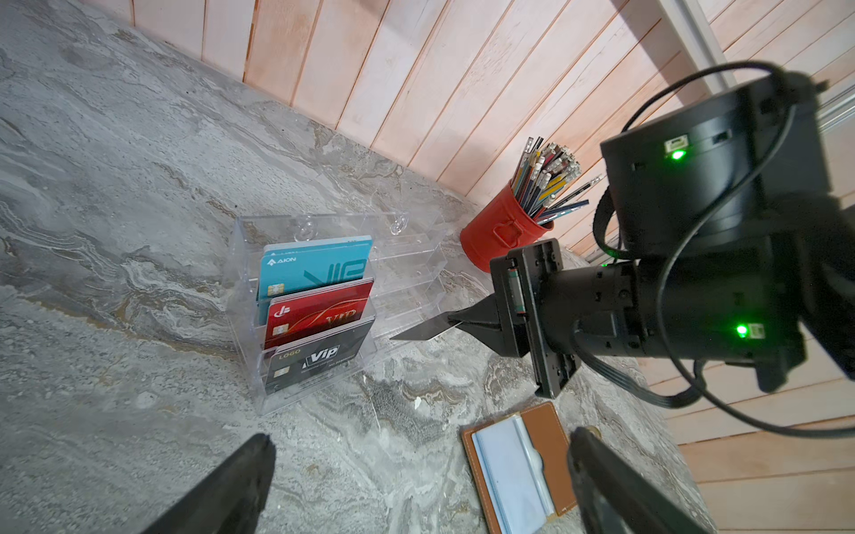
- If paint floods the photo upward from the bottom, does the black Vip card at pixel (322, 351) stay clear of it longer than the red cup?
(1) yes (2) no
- (2) no
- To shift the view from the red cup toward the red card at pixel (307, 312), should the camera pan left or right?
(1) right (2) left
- (2) left
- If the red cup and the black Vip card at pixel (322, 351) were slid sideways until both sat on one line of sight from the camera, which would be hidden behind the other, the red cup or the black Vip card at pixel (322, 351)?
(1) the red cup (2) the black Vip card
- (1) the red cup
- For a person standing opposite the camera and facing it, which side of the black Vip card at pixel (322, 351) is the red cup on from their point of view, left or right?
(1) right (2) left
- (2) left
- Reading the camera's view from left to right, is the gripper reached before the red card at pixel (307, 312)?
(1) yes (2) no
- (2) no
